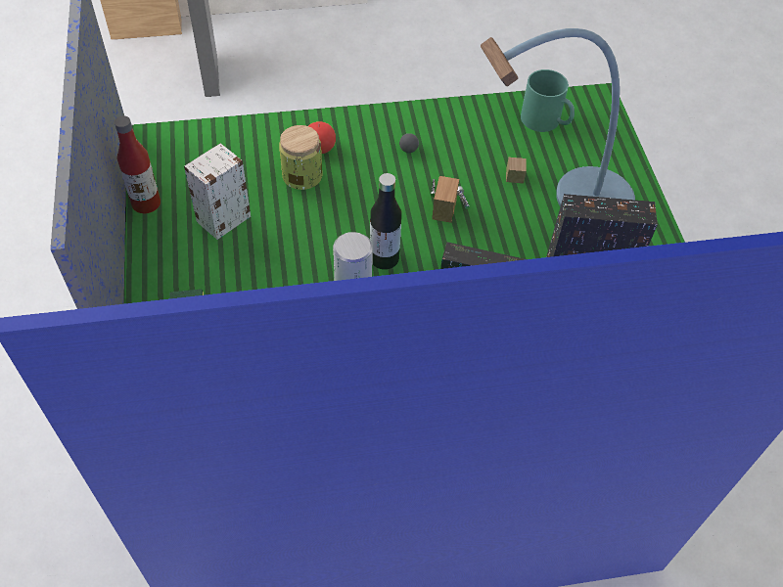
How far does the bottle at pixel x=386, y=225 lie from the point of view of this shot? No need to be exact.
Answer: About 166 centimetres.
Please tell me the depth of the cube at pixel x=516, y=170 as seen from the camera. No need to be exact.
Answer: About 189 centimetres.
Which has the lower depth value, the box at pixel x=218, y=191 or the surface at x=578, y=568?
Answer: The box at pixel x=218, y=191.
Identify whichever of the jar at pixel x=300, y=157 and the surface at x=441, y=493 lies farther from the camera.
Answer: The jar at pixel x=300, y=157.
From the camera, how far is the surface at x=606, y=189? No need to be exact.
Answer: About 190 centimetres.
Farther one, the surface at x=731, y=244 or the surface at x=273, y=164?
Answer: The surface at x=273, y=164.
